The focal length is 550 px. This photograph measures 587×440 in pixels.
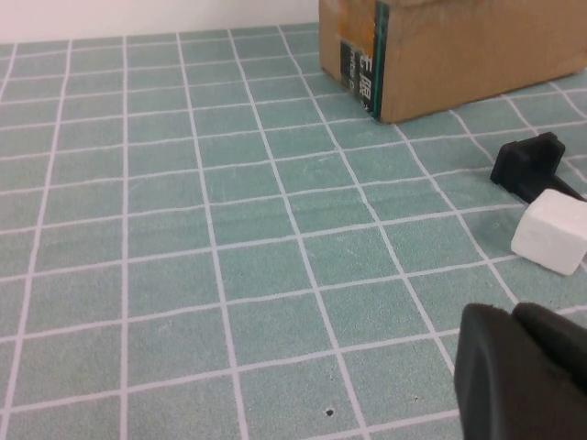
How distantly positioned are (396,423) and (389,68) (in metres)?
0.239

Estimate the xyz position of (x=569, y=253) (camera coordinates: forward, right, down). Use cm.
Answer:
(28.5, 14.2, 1.1)

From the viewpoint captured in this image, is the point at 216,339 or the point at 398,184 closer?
the point at 216,339

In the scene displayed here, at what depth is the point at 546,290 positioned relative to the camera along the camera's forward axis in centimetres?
29.0

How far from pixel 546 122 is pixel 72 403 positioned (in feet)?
1.188

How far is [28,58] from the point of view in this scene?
0.487 meters

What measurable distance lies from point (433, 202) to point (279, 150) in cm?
11.1

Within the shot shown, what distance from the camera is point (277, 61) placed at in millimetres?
485

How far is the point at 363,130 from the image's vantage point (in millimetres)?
403

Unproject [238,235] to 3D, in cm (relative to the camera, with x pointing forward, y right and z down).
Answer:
(31.9, -3.0, 0.2)

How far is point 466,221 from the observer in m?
0.330

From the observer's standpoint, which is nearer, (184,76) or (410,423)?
(410,423)

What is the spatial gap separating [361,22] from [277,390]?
0.862 ft

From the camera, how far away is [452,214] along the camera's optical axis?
33.5cm

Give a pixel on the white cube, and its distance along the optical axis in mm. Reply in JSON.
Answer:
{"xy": [550, 231], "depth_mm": 286}

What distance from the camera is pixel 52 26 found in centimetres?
50.8

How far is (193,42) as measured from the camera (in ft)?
1.683

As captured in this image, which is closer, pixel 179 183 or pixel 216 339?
pixel 216 339
